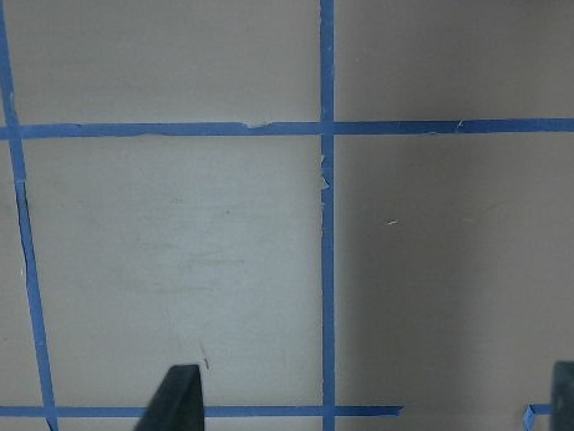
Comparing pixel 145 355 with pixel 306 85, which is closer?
pixel 306 85

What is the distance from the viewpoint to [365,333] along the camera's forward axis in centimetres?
47.3

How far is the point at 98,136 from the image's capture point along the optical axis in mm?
458

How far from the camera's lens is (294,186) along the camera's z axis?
452 millimetres

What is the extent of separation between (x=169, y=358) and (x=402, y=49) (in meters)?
0.309

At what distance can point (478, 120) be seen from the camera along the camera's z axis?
1.416 feet

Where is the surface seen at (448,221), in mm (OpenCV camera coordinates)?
(127, 4, 449)

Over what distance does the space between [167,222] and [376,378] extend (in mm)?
214

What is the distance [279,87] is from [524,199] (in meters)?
0.207

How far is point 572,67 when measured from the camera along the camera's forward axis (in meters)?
0.418

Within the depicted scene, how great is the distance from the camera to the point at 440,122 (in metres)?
0.434

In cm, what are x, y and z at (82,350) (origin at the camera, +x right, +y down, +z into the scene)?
(-16.9, 11.3, 49.6)

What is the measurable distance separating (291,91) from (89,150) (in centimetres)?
16.2

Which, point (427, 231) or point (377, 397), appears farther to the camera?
point (377, 397)

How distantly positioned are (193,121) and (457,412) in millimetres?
323

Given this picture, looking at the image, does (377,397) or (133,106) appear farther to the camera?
(377,397)

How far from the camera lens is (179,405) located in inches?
4.90

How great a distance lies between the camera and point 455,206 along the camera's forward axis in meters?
0.446

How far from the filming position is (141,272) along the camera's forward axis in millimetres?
476

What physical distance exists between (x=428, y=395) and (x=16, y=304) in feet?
1.146

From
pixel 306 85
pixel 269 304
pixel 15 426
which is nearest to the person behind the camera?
pixel 306 85

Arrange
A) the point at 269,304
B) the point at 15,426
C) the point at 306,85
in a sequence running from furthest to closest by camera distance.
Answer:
the point at 15,426 > the point at 269,304 > the point at 306,85

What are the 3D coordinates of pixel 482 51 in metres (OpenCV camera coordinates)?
(0.143, -0.120, 0.422)
